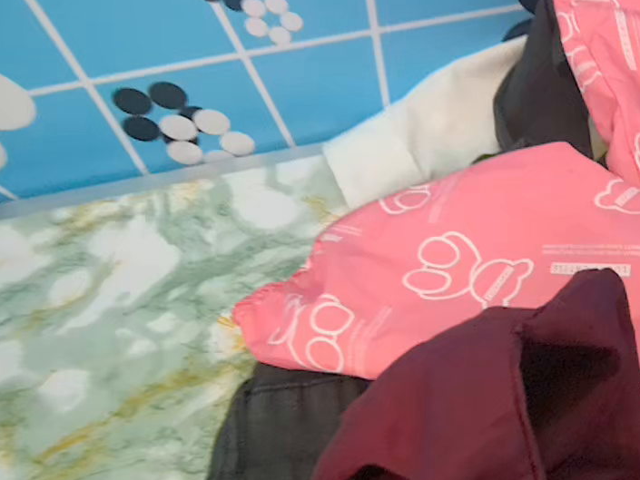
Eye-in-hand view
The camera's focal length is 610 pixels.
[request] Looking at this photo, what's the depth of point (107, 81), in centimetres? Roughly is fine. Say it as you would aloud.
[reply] fifty-three centimetres
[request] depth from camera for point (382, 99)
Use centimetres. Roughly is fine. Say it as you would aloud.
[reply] fifty-two centimetres
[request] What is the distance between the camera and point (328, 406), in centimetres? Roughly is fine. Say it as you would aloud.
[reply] thirty-three centimetres
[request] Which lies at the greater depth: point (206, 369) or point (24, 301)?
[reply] point (24, 301)
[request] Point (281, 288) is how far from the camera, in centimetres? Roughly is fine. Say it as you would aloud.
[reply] thirty-nine centimetres
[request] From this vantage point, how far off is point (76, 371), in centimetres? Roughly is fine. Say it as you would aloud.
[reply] forty-nine centimetres
